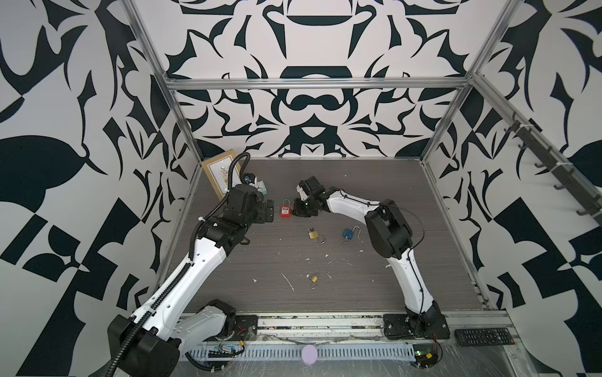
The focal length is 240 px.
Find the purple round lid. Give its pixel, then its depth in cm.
(309, 354), 63.7 cm
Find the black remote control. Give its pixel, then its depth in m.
(498, 336), 0.733 m
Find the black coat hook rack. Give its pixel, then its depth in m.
(572, 181), 0.564 m
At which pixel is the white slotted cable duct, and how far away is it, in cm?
(251, 352), 71.7 cm
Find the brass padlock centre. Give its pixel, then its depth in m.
(313, 235), 0.962 m
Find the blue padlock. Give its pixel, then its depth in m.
(348, 233), 0.964 m
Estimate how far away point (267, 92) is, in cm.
100.2
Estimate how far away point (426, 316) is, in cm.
64.8
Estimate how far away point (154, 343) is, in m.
0.371
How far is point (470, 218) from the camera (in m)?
0.966
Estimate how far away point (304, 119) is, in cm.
110.7
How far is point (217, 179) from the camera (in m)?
1.028
